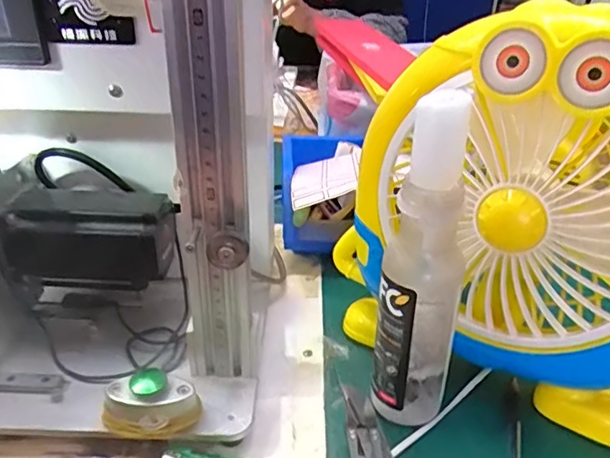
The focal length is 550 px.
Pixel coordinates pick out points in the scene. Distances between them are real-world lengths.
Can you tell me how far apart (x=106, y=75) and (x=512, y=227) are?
11.24 inches

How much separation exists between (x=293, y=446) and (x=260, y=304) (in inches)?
5.73

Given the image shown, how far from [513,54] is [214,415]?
300mm

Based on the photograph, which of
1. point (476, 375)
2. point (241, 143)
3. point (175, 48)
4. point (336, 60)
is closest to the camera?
point (175, 48)

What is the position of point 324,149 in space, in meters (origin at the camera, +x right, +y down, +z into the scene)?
(0.025, -0.098, 0.684)

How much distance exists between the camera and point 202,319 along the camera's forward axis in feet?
1.249

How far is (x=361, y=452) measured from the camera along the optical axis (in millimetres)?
366

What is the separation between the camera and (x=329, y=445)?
37.8 cm

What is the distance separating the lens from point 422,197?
31.9 cm

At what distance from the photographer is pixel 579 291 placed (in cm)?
35.3

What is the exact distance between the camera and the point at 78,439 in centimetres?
36.7

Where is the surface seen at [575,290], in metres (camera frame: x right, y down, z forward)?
(0.172, 0.039, 0.351)

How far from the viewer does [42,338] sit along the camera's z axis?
1.420ft

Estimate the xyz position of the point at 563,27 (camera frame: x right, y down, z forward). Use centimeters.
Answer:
(14.6, -11.3, 31.0)

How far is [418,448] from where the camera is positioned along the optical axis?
1.246 feet

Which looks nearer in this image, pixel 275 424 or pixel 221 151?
pixel 221 151

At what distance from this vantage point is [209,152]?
1.036 ft

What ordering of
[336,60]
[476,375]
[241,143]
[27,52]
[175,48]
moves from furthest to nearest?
1. [336,60]
2. [476,375]
3. [27,52]
4. [241,143]
5. [175,48]

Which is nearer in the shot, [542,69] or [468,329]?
[542,69]

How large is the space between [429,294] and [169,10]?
0.719ft

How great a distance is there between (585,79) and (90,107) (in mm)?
318

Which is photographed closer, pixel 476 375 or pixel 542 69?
pixel 542 69
